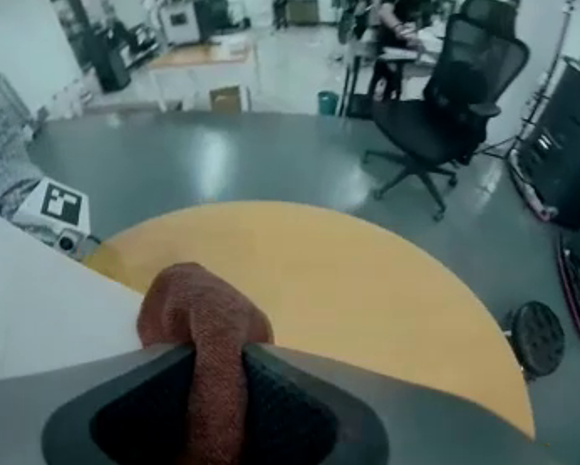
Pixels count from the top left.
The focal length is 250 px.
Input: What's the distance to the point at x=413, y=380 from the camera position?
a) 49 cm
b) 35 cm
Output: b) 35 cm
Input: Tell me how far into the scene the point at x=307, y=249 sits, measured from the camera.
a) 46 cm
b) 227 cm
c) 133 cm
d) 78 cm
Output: a) 46 cm
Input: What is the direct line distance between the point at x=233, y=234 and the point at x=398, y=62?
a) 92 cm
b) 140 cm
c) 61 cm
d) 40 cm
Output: b) 140 cm
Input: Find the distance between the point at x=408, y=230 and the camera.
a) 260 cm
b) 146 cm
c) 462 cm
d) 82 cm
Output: b) 146 cm
